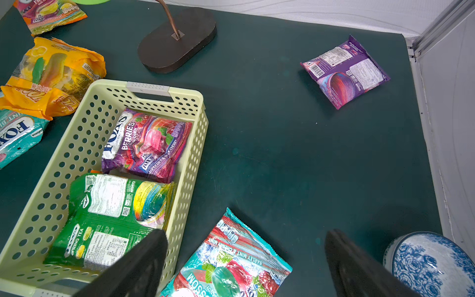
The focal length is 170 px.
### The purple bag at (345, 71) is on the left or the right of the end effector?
right

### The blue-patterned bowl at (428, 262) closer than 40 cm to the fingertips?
yes

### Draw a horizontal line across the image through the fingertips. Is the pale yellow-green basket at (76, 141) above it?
yes

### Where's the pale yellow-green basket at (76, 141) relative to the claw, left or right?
left

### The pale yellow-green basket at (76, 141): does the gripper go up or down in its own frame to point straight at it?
down

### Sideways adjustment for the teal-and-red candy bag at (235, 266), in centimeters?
1.4 cm left

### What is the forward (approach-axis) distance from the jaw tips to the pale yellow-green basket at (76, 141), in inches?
7.6 in

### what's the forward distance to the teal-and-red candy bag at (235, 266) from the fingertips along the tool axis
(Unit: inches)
3.6 in

